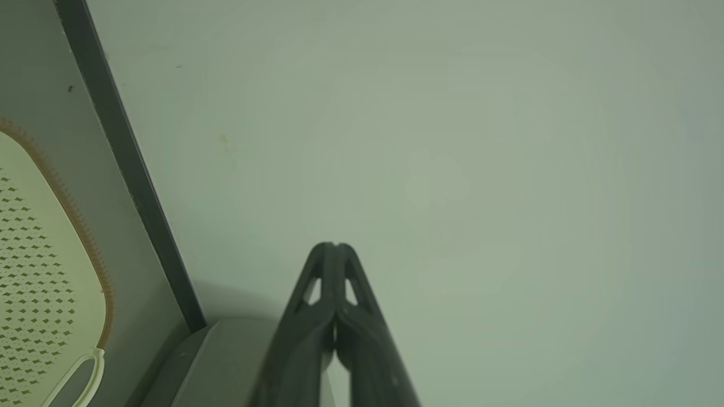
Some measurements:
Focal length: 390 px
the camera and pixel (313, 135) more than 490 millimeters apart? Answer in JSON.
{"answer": true}
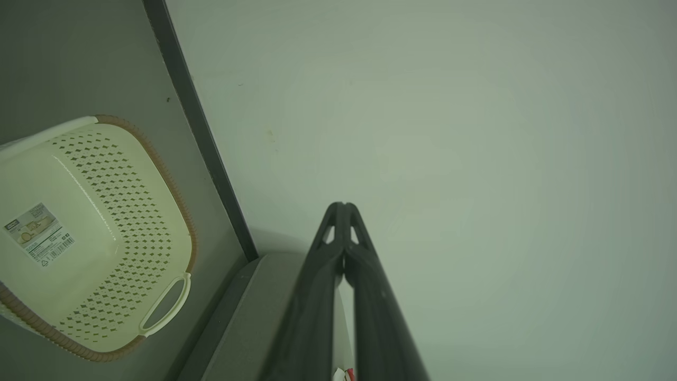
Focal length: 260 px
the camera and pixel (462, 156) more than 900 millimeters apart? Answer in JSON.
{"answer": false}
